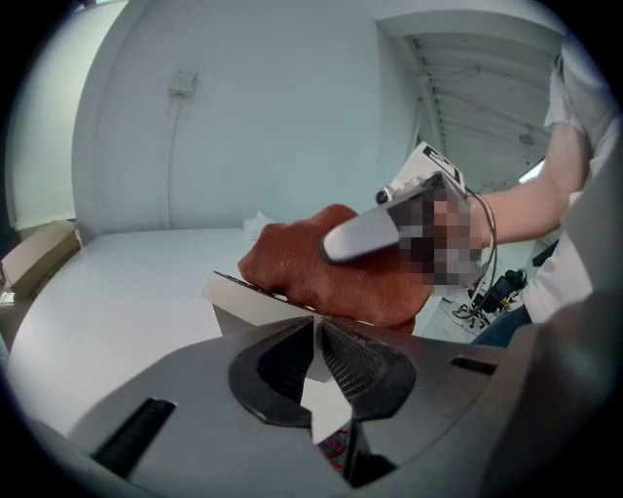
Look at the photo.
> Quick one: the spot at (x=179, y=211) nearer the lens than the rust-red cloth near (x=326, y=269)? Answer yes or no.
No.
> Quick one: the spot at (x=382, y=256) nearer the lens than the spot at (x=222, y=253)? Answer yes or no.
Yes.
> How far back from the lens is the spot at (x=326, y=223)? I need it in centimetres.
10.9
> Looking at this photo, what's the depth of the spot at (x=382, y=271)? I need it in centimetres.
9.6
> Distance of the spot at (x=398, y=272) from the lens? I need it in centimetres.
9.7
